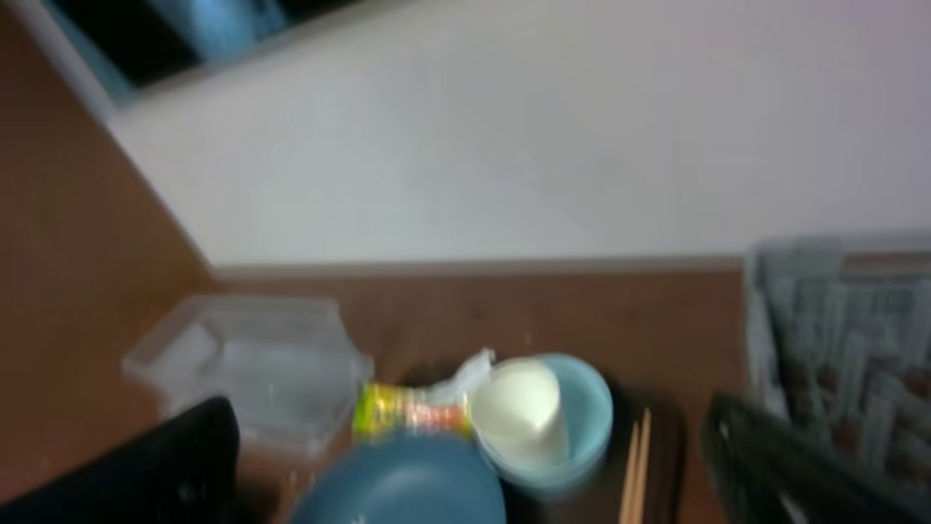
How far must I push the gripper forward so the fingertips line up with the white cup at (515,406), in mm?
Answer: 235 millimetres
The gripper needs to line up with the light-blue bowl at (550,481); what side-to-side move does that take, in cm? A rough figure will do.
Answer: right by 7 centimetres
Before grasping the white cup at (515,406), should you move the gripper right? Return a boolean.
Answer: true
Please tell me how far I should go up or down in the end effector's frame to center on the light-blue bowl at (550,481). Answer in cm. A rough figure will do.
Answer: down by 25 centimetres
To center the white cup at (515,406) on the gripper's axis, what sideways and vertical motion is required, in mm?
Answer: right by 44 millimetres, down by 203 millimetres
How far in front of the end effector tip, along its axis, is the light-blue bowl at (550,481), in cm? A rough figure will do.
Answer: 21 centimetres
